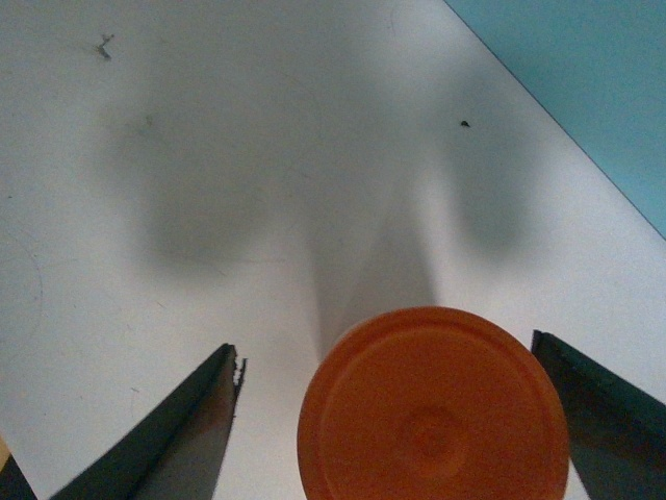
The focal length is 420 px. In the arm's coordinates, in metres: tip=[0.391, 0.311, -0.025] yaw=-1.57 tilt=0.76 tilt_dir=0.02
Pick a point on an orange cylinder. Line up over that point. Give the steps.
Orange cylinder: at (432, 418)
Where the gripper would land: (365, 348)
Gap right in the image ≈ 0.009 m
Gap up in the image ≈ -0.011 m
Image right, in the arm's axes = (cos(yaw), sin(yaw)) = (cos(-1.57), sin(-1.57)) = (0.001, -1.000)
Image up, in the arm's axes = (-sin(yaw), cos(yaw)) = (1.000, 0.001)
Move = gap right × image right + gap up × image up = 0.009 × (0.001, -1.000) + (-0.011) × (1.000, 0.001) = (-0.011, -0.009) m
New position = tip + move = (0.391, 0.311) + (-0.011, -0.009) = (0.380, 0.302) m
Distance to move = √((-0.011)² + (-0.009)²) = 0.014 m
Lined up to begin with (within 0.02 m)? 0.014 < 0.02, so yes
